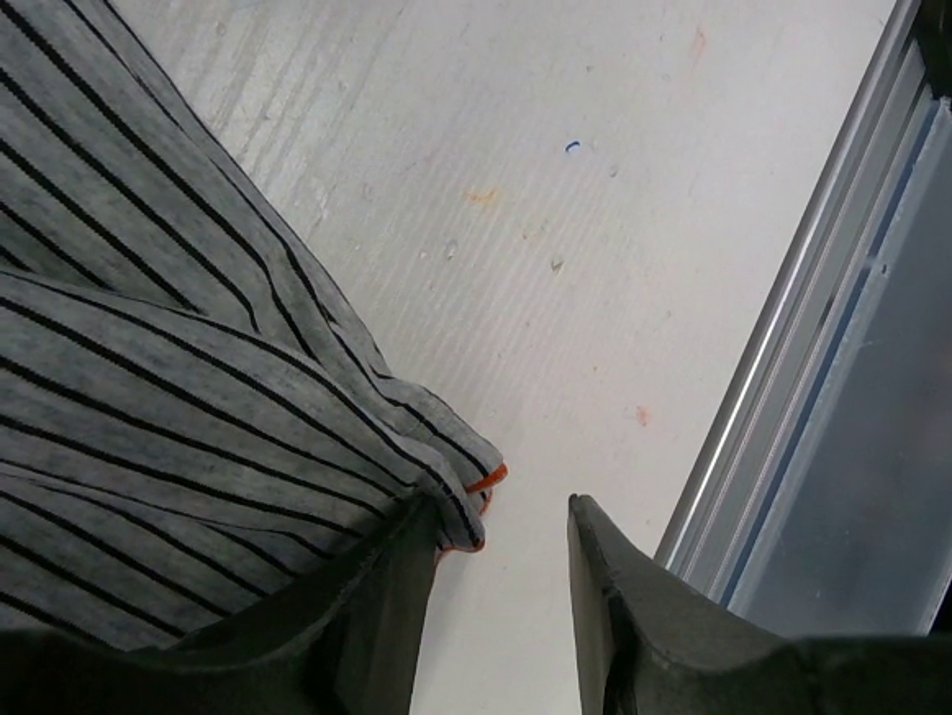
My fingers vs the fabric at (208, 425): how far apart, left to right?
Answer: left 49 mm
